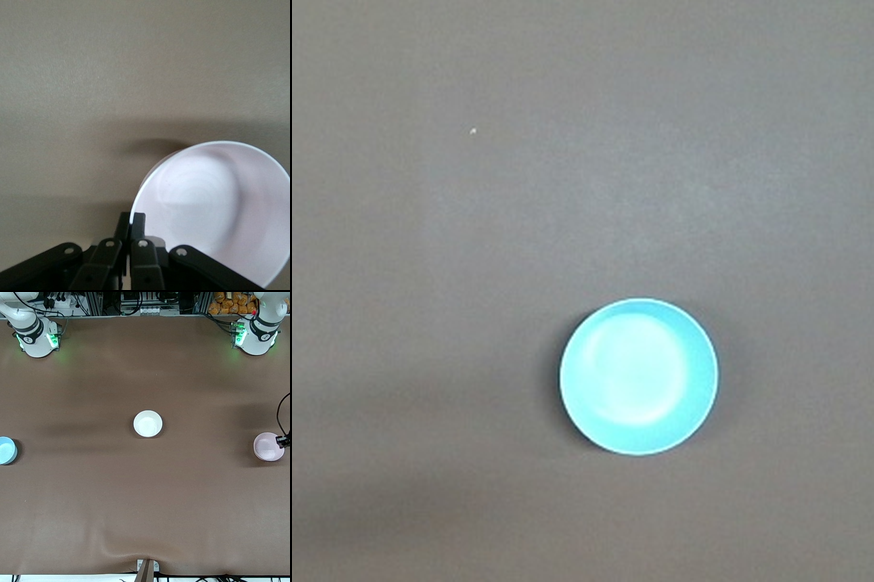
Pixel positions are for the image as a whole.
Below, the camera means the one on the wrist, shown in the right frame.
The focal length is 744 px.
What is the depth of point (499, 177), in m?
0.586
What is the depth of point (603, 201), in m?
0.589
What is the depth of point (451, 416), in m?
0.610
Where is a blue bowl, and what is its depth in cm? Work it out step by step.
Position in the image: (637, 377)
Opposite edges: (559, 376), (720, 376)
Span in the image = 720 − 559 = 161 px
Real span ≈ 12.5 cm
Depth = focal length × real span ÷ span in the image = 744 × 12.5 ÷ 161 = 57.8 cm
